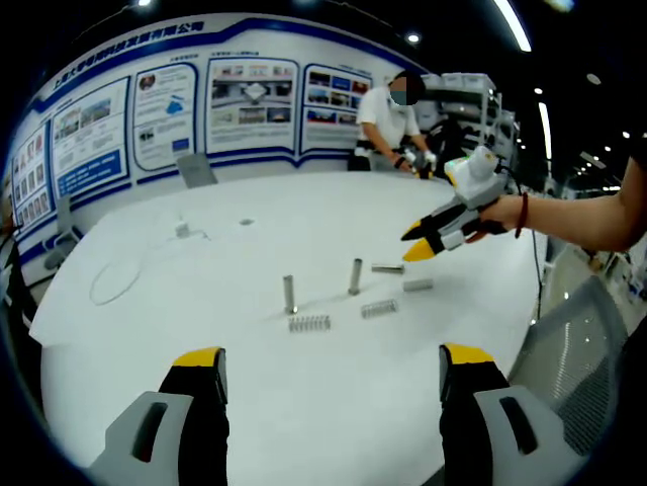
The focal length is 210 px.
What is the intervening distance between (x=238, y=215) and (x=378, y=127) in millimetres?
1261

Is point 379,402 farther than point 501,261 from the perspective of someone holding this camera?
No

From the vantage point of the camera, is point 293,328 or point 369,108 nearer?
point 293,328

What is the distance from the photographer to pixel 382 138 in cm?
129.6

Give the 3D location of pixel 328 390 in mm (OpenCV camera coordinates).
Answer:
(-1, 146, 185)

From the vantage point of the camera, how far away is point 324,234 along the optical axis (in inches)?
19.51

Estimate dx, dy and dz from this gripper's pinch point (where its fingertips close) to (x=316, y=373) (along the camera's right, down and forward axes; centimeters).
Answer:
(-1.7, 7.6, 8.7)

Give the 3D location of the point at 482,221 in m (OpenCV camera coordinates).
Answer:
(0.225, -0.039, 0.254)

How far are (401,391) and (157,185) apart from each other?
2.372 metres

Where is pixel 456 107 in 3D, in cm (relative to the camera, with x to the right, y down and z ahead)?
(209.5, -230.7, 249.5)

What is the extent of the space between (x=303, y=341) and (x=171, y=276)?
27.8 cm

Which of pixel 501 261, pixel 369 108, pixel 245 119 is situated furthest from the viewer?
pixel 245 119

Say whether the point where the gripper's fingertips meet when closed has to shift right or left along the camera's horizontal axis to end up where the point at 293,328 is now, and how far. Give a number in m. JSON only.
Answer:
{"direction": "left", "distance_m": 0.049}

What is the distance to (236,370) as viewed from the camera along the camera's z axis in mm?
193

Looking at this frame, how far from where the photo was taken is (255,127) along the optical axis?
182.0 cm

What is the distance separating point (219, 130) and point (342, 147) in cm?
145.9

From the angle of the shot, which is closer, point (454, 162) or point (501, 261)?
point (454, 162)

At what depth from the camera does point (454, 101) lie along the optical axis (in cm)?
191.8

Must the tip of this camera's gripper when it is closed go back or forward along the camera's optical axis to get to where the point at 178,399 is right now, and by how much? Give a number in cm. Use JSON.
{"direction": "back", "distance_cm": 6.7}

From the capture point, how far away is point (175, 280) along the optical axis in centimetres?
30.7

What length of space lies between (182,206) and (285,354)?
0.710 m

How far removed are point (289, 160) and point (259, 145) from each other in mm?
392

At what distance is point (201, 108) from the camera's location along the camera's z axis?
1.435 metres

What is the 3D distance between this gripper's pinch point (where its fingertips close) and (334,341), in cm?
13.8

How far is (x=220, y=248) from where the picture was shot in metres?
0.412

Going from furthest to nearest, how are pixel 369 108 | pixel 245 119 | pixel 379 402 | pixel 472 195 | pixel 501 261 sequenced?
pixel 245 119 > pixel 369 108 > pixel 501 261 > pixel 472 195 > pixel 379 402

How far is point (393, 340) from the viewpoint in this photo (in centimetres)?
24.5
